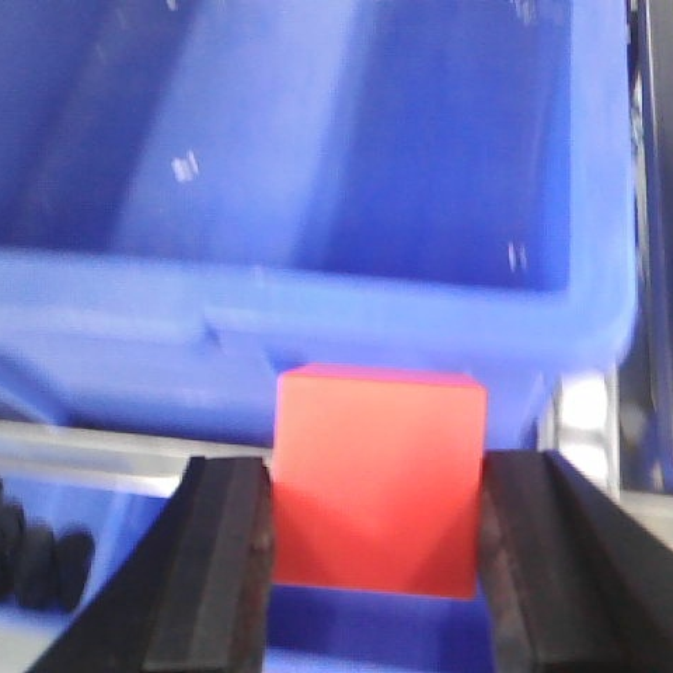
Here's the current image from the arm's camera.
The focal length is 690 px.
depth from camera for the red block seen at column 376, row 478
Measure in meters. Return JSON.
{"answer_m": 0.109}
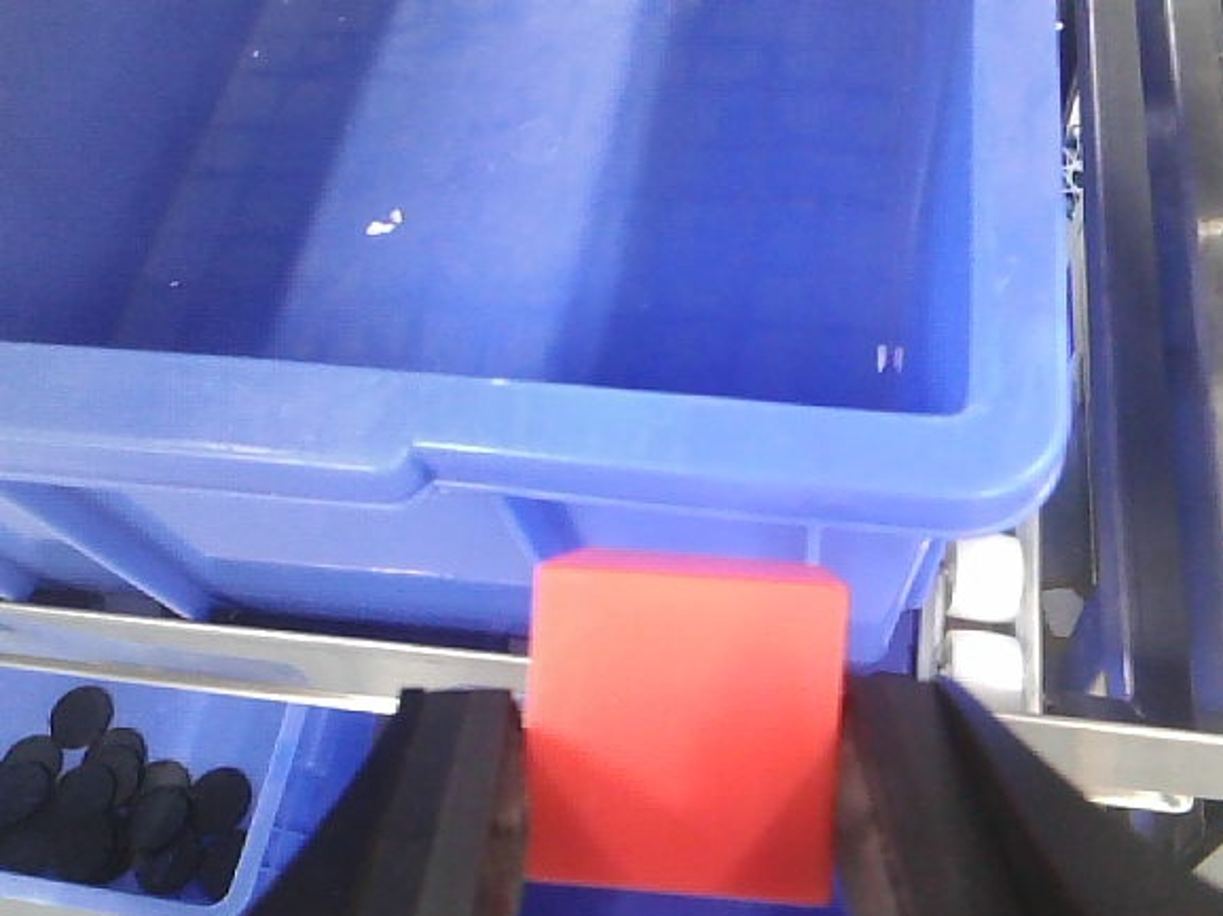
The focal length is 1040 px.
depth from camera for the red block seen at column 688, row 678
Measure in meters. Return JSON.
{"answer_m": 0.107}
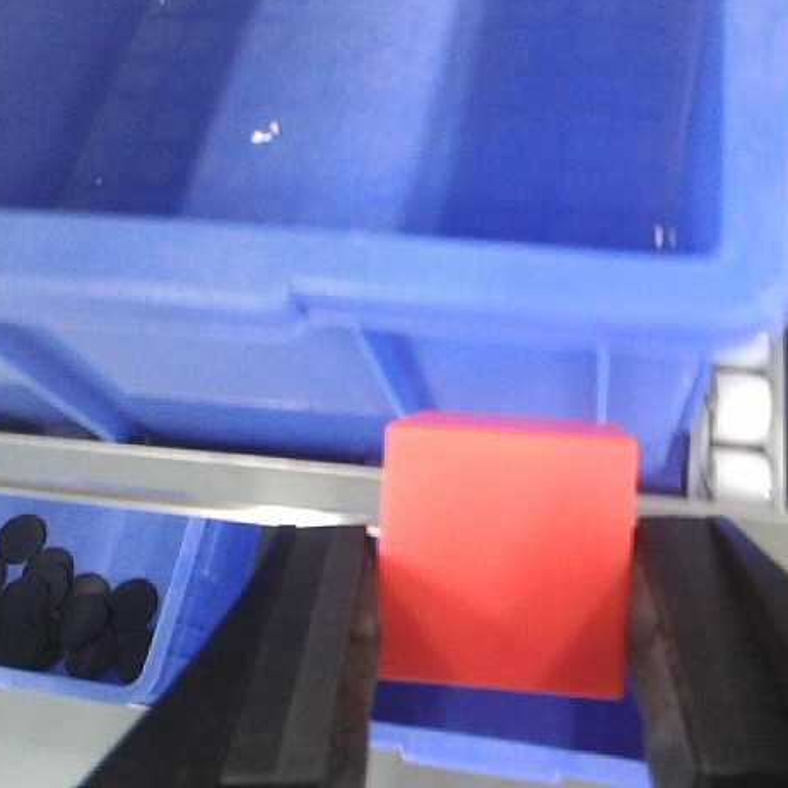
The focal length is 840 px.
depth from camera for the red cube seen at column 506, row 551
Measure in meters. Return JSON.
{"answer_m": 0.110}
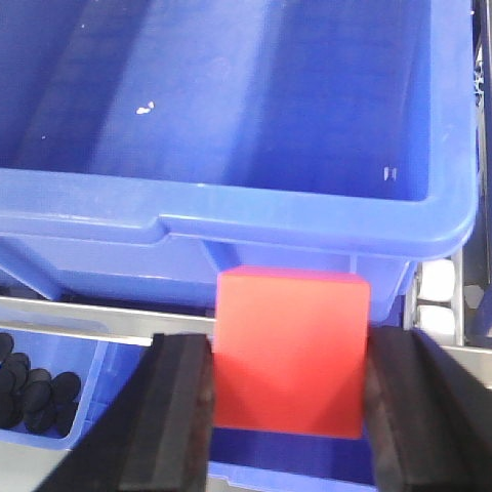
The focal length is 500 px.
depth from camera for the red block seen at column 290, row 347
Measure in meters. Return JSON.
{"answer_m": 0.108}
